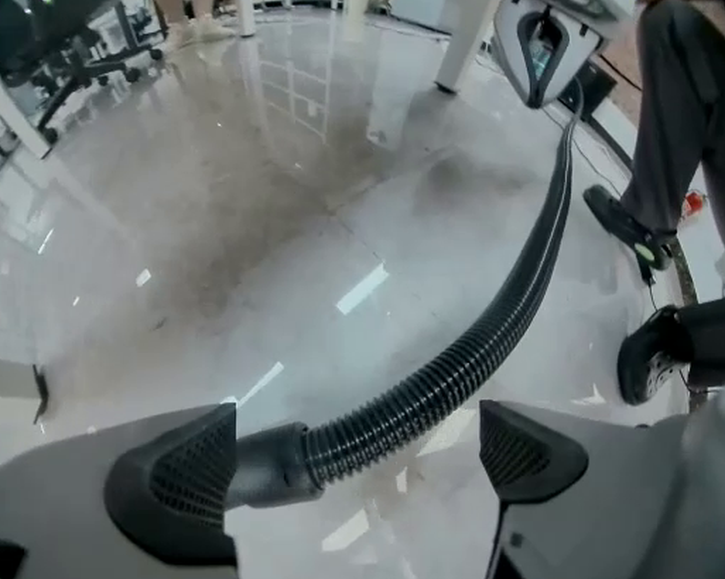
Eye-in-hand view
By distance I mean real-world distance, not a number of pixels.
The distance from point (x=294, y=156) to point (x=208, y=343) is 0.238 meters.
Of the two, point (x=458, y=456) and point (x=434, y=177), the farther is point (x=434, y=177).
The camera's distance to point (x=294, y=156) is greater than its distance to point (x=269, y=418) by 0.099 meters.
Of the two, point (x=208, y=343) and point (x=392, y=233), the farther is point (x=392, y=233).
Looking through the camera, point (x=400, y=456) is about 0.145 meters away.
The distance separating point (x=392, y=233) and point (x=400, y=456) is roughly 0.208 meters.
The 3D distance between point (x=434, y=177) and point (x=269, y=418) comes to 0.325 meters.
